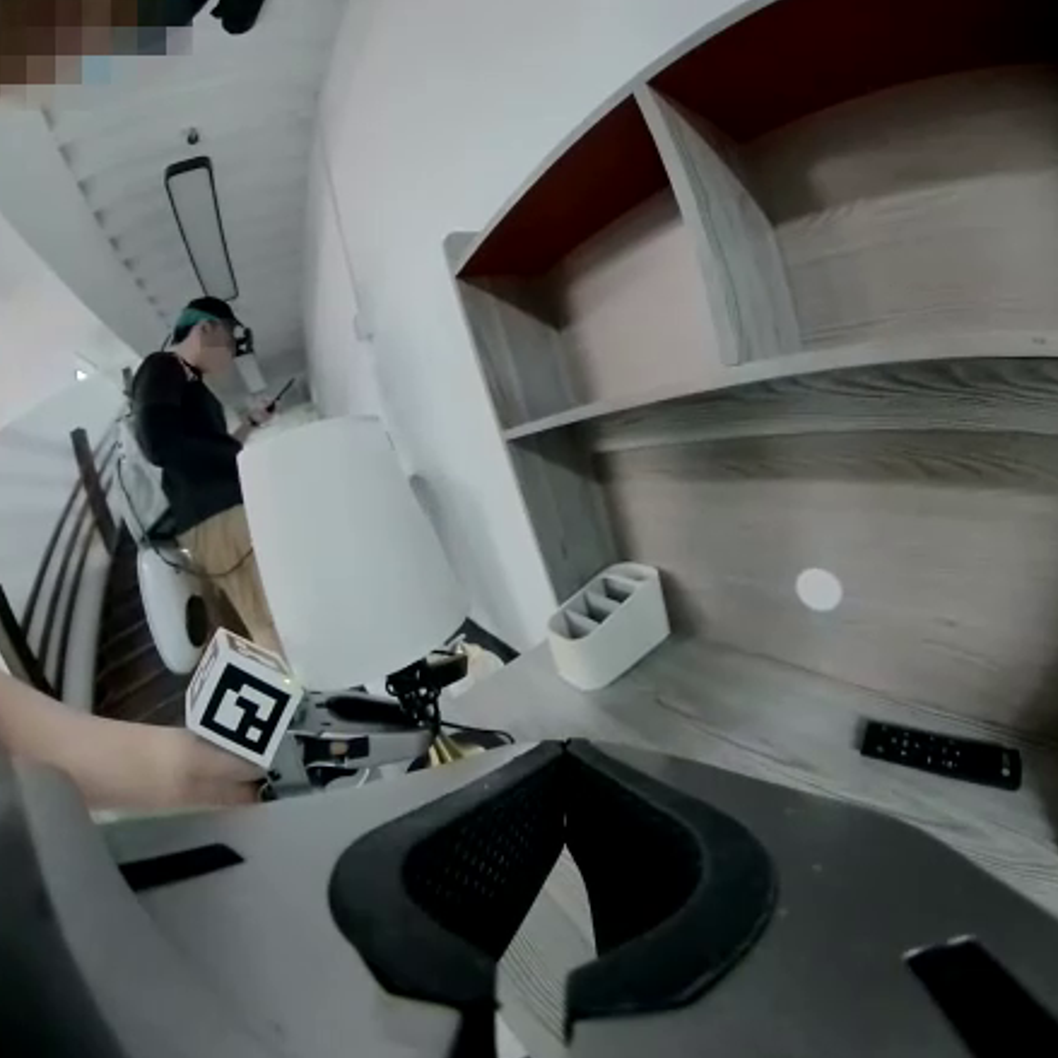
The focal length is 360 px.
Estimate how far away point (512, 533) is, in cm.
87.3
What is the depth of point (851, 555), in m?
0.303
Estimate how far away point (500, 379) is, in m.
0.428
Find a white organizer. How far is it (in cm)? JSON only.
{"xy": [610, 622], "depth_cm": 46.3}
